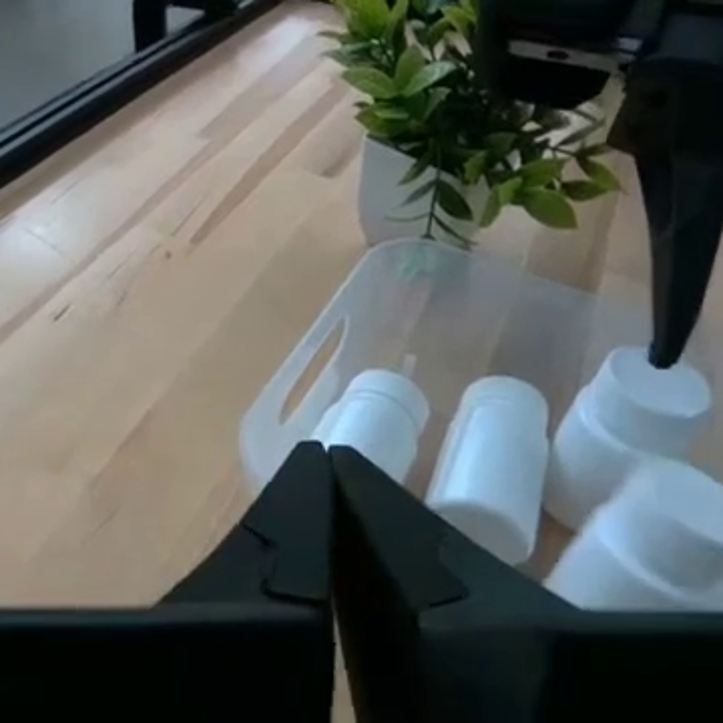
Sideways, where's the white cap @ (645, 400) compared to the fingertips? In inches, please. -> right: 4.7
how much further forward from the fingertips to the white cap @ (645, 400)
In inches, please. -> 4.3
